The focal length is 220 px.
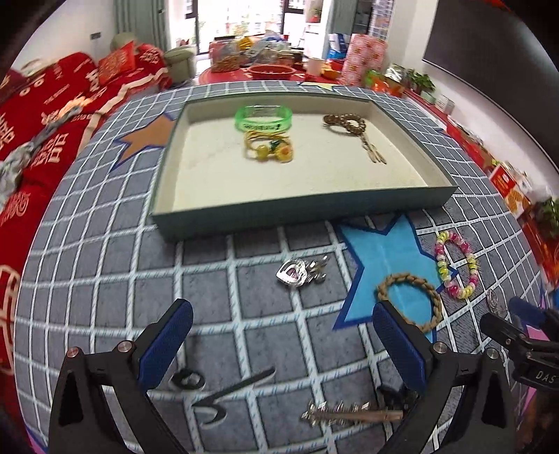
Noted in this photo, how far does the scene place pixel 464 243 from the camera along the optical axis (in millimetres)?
168

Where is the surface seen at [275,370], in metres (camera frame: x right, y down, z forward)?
(-0.004, 0.077, 0.110)

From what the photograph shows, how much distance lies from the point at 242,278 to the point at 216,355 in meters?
0.054

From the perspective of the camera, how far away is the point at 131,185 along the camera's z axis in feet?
0.606

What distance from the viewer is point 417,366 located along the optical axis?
5.7cm

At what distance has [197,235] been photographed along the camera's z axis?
0.151 m

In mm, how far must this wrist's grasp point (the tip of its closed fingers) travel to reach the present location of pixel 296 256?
34

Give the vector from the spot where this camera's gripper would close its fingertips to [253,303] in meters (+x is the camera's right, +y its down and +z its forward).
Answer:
(-0.018, 0.006, 0.002)

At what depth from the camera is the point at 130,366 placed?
52 mm

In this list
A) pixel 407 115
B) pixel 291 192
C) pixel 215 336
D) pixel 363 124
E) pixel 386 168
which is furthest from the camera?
pixel 407 115

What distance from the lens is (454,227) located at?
185 millimetres

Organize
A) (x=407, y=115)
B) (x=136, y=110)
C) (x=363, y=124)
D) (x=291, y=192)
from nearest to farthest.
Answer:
1. (x=291, y=192)
2. (x=363, y=124)
3. (x=136, y=110)
4. (x=407, y=115)

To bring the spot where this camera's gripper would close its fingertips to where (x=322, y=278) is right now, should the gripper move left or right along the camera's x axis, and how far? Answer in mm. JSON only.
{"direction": "right", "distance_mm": 28}

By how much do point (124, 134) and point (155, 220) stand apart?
10.44 inches

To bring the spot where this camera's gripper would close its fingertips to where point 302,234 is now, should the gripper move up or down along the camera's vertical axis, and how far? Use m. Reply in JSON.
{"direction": "up", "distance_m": 0.038}

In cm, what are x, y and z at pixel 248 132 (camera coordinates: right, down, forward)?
(-3.8, -12.2, 22.4)

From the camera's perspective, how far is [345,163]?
215mm

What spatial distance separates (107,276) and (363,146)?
11.96 inches

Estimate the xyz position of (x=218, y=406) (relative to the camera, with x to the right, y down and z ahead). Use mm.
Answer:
(-37, 98, 94)

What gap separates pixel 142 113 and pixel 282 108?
0.274 m

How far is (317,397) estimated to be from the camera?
10.2 centimetres

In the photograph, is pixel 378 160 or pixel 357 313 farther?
pixel 378 160

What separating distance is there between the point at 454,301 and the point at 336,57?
10.823ft

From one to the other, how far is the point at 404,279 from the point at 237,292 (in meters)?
0.123

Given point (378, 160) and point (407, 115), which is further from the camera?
point (407, 115)

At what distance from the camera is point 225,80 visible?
2.413 feet
